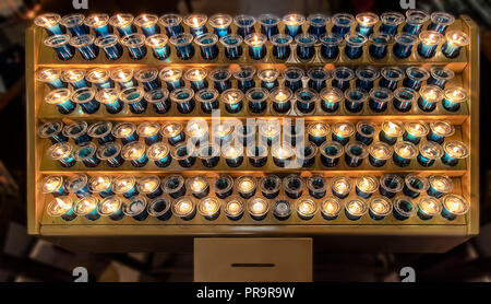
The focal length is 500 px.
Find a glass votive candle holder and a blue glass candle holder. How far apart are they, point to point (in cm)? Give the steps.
Glass votive candle holder: at (61, 46), depth: about 115.4 cm
Blue glass candle holder: at (61, 100), depth: about 114.6 cm
Gap across the image: about 12.4 cm
Depth gap = 115.4 - 114.6 = 0.8 cm
Total distance = sqrt(gap across the image^2 + depth gap^2) = sqrt(12.4^2 + 0.8^2) = 12.4 cm
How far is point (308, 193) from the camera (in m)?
1.158
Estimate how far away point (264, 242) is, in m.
1.127
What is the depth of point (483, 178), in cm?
146.7
